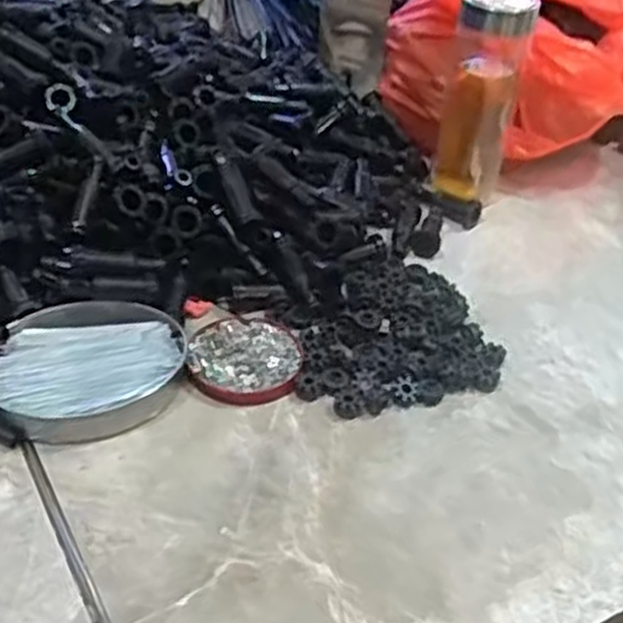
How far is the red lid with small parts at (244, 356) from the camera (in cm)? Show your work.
Edges: (186, 359), (303, 359)
Actual size ≈ 8.2 cm
Apparent size = 303 − 186 = 117 px
Focal length ≈ 830 px
Distance from the camera = focal length × actual size ÷ apparent size = 830 × 8.2 ÷ 117 = 58.2 cm
